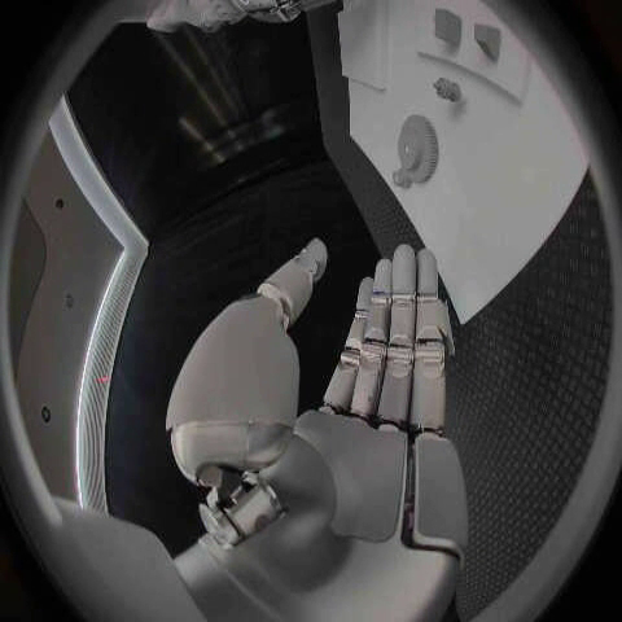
1. Next, the distance between the gear near column 415, row 149 and the spot at column 244, row 156. Answer in a sentence. Answer skip if you can't see it.
The straight-line distance between the gear near column 415, row 149 and the spot at column 244, row 156 is 95.9 centimetres.
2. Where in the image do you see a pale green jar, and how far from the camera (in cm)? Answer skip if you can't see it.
skip
